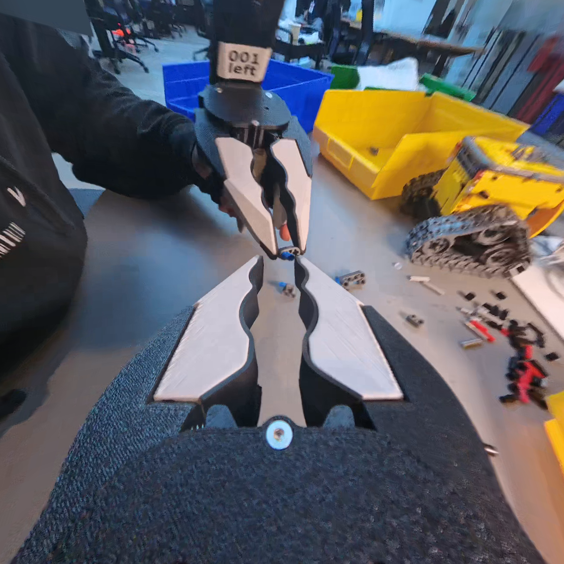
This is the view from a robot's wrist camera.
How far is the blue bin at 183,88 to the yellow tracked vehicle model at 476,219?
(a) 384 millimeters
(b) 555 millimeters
(b) 555 millimeters
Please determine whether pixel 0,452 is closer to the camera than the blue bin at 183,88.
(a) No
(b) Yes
(b) Yes
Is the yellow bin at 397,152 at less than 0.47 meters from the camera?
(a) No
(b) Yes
(b) Yes
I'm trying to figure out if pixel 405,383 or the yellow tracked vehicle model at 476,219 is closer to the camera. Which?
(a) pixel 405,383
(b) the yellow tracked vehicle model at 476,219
(a) pixel 405,383
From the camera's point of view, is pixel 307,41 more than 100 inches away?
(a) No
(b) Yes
(a) No
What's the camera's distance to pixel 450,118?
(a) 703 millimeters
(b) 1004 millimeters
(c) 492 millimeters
(c) 492 millimeters
